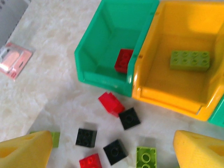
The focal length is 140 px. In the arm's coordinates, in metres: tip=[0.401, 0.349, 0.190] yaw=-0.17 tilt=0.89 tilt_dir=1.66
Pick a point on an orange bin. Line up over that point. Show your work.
Orange bin: at (164, 92)
Spot straight below the gripper: (141, 141)
Error right in the image ≈ 0.048 m
Error up in the image ≈ 0.071 m
Image right, in the arm's axes = (cos(yaw), sin(yaw)) = (cos(-0.17), sin(-0.17)) = (0.986, -0.169)
Image up, in the arm's axes = (-sin(yaw), cos(yaw)) = (0.169, 0.986)
Move = error right × image right + error up × image up = 0.048 × (0.986, -0.169) + 0.071 × (0.169, 0.986) = (0.059, 0.062) m
Goal = tip + move = (0.401, 0.349) + (0.059, 0.062) = (0.460, 0.411) m
Distance to move = √(0.059² + 0.062²) = 0.086 m
Lined up before moving (within 0.02 m)? 0.086 ≥ 0.02, so no
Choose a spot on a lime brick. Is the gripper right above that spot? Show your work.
Lime brick: at (189, 60)
Spot straight below the gripper: (141, 141)
Error right in the image ≈ 0.102 m
Error up in the image ≈ 0.134 m
Image right, in the arm's axes = (cos(yaw), sin(yaw)) = (cos(-0.17), sin(-0.17)) = (0.986, -0.169)
Image up, in the arm's axes = (-sin(yaw), cos(yaw)) = (0.169, 0.986)
Move = error right × image right + error up × image up = 0.102 × (0.986, -0.169) + 0.134 × (0.169, 0.986) = (0.123, 0.115) m
Goal = tip + move = (0.401, 0.349) + (0.123, 0.115) = (0.524, 0.464) m
Distance to move = √(0.123² + 0.115²) = 0.168 m
Lined up (within 0.02 m)? 0.168 ≥ 0.02, so no
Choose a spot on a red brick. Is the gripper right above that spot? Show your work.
Red brick: at (123, 60)
Spot straight below the gripper: (141, 141)
Error right in the image ≈ -0.020 m
Error up in the image ≈ 0.155 m
Image right, in the arm's axes = (cos(yaw), sin(yaw)) = (cos(-0.17), sin(-0.17)) = (0.986, -0.169)
Image up, in the arm's axes = (-sin(yaw), cos(yaw)) = (0.169, 0.986)
Move = error right × image right + error up × image up = -0.020 × (0.986, -0.169) + 0.155 × (0.169, 0.986) = (0.006, 0.156) m
Goal = tip + move = (0.401, 0.349) + (0.006, 0.156) = (0.407, 0.505) m
Distance to move = √(0.006² + 0.156²) = 0.156 m
Lined up (within 0.02 m)? 0.156 ≥ 0.02, so no
